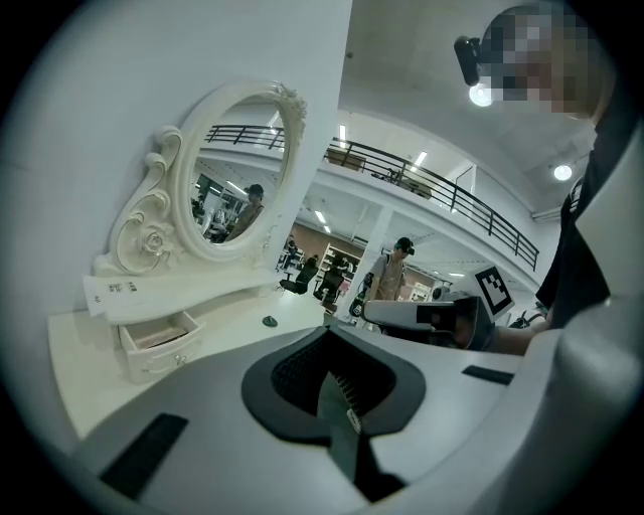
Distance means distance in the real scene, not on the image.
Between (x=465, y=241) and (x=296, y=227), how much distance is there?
4525 mm

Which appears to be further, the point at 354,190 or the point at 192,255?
the point at 354,190

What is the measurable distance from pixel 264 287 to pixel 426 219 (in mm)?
3173

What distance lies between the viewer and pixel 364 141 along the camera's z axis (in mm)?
3724

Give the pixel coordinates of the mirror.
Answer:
[236, 177]

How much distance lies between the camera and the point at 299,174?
78.9cm

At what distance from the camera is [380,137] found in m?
3.48

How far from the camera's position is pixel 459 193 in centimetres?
279.9

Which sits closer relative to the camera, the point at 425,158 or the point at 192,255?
the point at 192,255

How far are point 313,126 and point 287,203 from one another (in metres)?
0.44

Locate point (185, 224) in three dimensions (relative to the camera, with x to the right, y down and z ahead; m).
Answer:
(-0.348, -0.072, 0.300)

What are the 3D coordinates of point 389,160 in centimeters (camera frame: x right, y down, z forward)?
(151.3, -214.9, 301.1)

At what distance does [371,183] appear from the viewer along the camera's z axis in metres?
2.70

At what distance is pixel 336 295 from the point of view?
11.336 feet

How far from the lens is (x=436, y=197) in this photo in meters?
2.97

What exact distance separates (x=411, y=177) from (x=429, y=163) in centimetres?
147.1

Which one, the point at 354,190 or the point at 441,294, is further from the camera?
the point at 354,190

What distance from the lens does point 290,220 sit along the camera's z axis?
3.289ft
